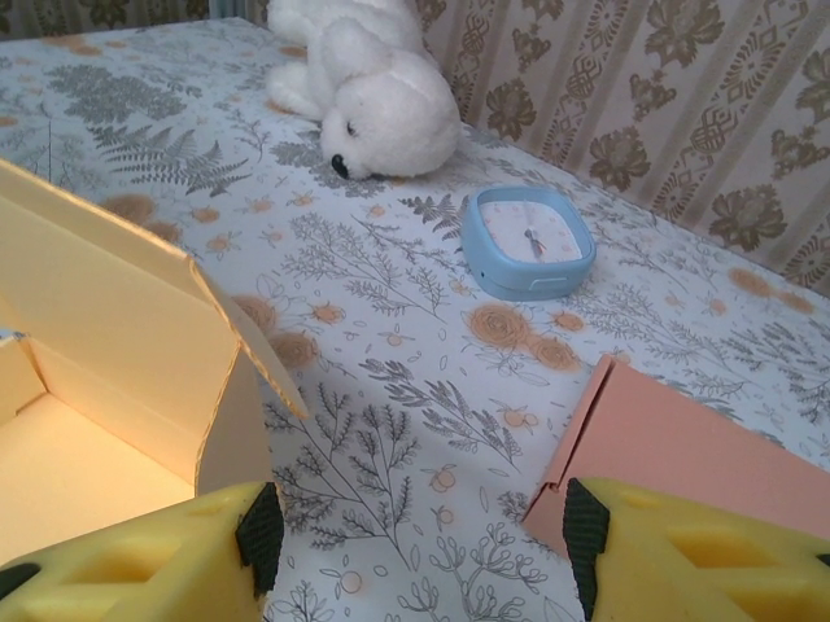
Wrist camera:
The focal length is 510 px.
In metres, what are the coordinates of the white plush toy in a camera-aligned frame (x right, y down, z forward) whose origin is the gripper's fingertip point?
(-0.042, -0.220, 0.312)
